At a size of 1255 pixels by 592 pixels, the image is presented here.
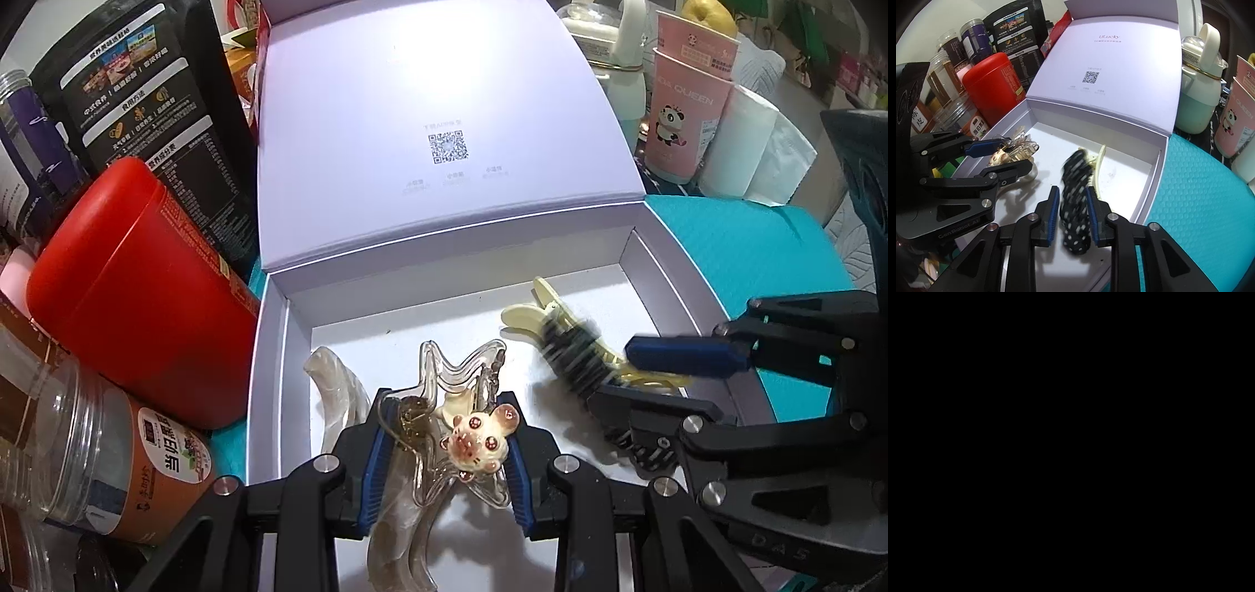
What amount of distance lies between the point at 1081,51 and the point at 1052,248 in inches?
10.56

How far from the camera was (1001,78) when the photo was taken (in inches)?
7.27

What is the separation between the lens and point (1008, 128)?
21.0cm

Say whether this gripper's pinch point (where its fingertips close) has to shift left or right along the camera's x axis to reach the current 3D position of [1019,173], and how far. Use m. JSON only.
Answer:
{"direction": "left", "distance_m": 0.052}

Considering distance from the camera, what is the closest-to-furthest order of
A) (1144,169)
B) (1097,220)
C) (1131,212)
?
(1097,220) → (1131,212) → (1144,169)

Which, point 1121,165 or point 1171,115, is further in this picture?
point 1121,165

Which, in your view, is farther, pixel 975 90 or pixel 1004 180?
pixel 975 90

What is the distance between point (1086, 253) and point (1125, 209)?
6.3 cm

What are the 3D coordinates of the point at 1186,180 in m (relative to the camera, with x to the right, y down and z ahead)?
(0.146, 0.035, 0.129)

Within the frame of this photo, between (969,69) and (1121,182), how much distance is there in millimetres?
355

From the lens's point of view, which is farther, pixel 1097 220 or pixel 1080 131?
pixel 1080 131

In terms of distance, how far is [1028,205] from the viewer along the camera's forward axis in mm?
161

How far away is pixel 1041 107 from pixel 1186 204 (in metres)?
0.25

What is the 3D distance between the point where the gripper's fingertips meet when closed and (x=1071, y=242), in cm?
4.8

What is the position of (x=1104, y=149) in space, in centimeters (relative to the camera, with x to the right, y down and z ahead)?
(4.0, -0.5, 17.3)

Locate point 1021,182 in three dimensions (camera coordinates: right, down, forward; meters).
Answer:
(-0.072, 0.041, 0.182)

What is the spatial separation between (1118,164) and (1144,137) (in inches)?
1.99

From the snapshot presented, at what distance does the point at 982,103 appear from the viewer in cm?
19.7

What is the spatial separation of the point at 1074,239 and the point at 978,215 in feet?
0.26

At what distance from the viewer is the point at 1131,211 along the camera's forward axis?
0.13 metres

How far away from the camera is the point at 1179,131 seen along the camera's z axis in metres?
0.19

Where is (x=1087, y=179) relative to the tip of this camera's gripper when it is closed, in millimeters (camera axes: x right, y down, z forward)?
(13, -11, 4)

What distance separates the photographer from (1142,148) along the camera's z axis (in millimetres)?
148

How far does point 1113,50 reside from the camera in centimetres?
14.7

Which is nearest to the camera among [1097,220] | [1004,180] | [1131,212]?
[1097,220]

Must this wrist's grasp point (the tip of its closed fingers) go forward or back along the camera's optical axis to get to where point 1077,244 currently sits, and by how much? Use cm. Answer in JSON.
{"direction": "back", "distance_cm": 3.0}

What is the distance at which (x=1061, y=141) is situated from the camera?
21.3 centimetres
